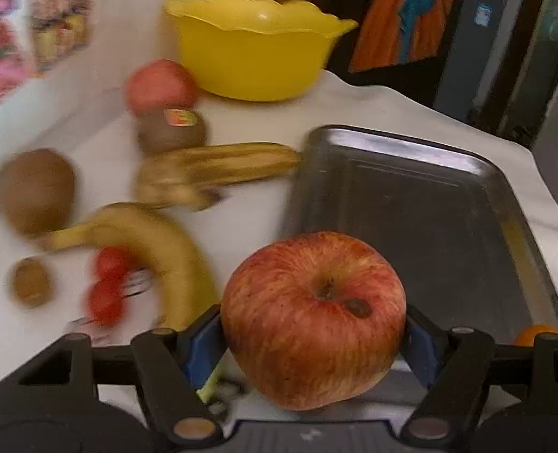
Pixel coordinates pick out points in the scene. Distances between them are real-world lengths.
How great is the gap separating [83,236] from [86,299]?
0.177 ft

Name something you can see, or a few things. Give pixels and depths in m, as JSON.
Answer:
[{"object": "bowl", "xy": [256, 48], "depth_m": 0.363}, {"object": "tray", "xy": [417, 198], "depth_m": 0.334}, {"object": "worktop", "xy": [408, 120], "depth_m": 0.474}, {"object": "apple", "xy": [161, 85], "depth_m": 0.328}]

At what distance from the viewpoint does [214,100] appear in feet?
1.432

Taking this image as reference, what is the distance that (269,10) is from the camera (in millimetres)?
493

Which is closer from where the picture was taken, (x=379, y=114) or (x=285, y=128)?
(x=285, y=128)

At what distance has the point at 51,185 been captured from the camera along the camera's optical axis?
0.230m

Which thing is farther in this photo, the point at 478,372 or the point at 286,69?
the point at 286,69

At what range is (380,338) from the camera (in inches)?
4.57

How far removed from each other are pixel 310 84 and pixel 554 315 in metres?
0.353

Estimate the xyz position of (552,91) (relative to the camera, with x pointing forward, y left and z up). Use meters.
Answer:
(1.310, -1.132, 0.565)

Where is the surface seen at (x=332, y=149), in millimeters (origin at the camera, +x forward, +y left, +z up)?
(380, -51, 75)

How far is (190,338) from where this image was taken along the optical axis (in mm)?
111

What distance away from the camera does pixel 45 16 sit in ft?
0.776

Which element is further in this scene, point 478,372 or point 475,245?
point 475,245

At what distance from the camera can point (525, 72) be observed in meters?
1.889

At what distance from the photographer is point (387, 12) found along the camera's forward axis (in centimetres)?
83.8

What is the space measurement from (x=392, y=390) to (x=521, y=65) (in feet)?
7.878

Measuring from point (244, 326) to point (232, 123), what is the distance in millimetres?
314
